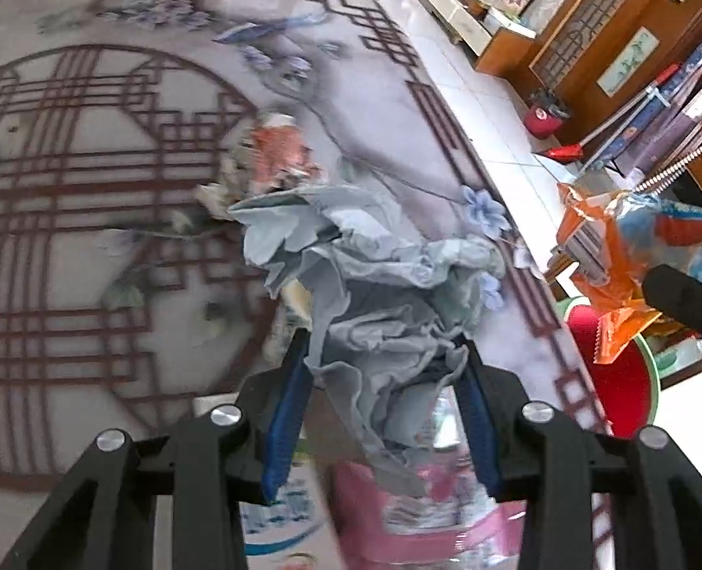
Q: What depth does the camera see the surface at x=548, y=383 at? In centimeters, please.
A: I'd estimate 31.2cm.
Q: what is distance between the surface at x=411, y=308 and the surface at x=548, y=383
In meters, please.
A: roughly 0.264m
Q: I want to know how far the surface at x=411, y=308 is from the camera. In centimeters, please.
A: Roughly 11.3cm.
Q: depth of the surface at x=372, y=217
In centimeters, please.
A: Approximately 11.4cm.
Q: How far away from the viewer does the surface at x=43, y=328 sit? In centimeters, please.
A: Its depth is about 20.2cm.
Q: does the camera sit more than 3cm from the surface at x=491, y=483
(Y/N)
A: Y.
